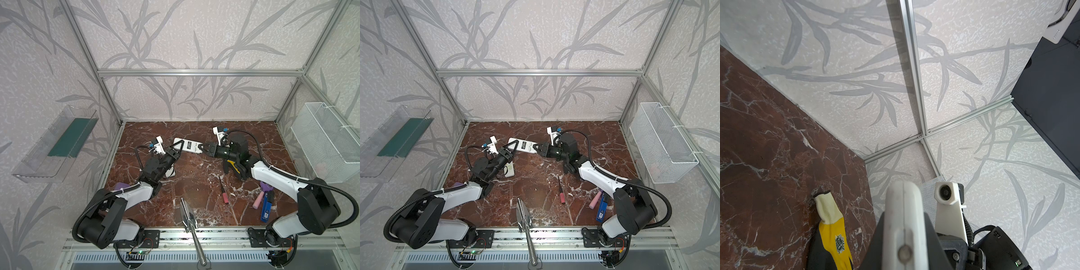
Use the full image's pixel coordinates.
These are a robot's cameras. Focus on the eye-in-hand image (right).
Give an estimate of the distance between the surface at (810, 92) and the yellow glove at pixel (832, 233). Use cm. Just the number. 38.6
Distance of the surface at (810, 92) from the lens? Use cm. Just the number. 49.3
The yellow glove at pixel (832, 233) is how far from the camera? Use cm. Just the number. 36.6
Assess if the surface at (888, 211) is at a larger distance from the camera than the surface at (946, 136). No
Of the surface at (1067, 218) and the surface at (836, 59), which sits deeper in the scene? surface at (1067, 218)
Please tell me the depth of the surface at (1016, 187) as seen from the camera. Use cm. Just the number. 69.2
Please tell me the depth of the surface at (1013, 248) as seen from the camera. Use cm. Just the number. 21.3
